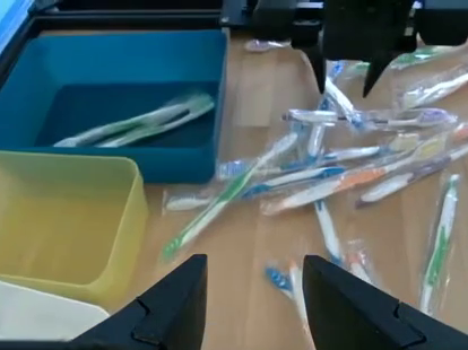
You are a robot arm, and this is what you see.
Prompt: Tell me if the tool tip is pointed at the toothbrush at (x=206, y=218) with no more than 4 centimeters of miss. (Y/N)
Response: N

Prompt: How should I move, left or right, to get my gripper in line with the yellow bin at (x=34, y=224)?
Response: left

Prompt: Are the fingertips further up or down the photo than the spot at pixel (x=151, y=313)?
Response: up

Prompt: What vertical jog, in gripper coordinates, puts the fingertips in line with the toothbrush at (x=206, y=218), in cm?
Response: 7.9 down

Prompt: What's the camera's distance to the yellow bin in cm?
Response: 39.2

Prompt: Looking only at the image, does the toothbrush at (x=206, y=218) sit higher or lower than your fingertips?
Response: higher

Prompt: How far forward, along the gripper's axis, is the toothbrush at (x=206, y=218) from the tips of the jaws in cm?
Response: 24.1

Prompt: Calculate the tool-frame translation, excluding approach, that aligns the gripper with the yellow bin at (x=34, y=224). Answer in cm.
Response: 21.1 to the left, then 9.6 down

